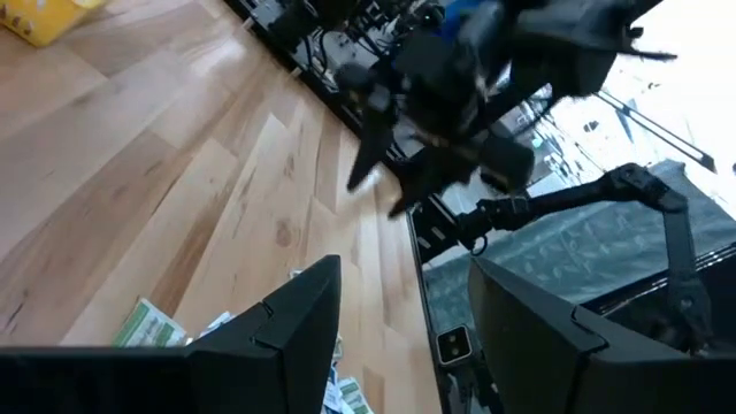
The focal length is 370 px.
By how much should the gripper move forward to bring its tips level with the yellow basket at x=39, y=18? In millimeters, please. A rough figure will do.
187mm.

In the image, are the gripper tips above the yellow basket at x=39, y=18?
No.

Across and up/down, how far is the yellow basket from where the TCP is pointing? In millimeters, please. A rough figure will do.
Left 239mm; up 93mm.

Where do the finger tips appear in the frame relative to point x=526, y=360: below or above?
Above.

